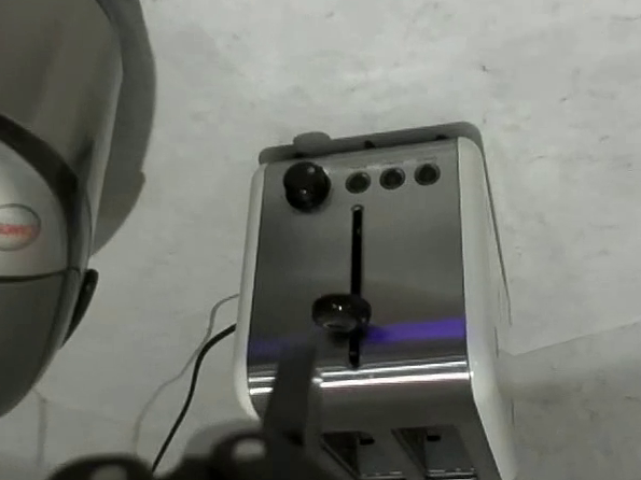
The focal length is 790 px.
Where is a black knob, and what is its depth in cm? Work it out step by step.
Position in the image: (339, 309)
Edges: (312, 314), (371, 314)
Apparent size = 371 - 312 = 59 px
Real size ~ 3.2 cm
Depth = focal length * real size / apparent size = 790 * 3.2 / 59 = 42.8 cm
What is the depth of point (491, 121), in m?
0.516
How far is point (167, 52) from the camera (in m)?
0.464
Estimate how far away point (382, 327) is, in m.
0.450
